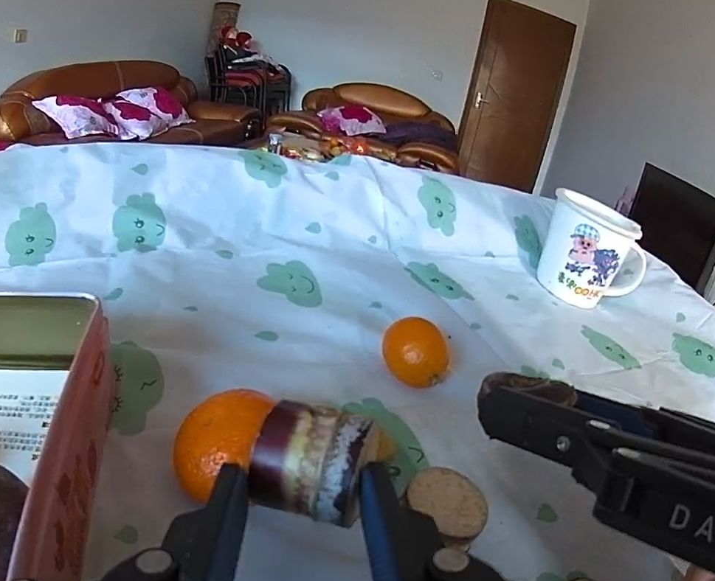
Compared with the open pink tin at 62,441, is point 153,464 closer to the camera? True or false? false
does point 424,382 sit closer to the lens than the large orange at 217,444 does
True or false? false
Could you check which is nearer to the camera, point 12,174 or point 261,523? point 261,523
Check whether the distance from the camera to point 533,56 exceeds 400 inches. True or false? false
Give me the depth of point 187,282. approximately 11 inches
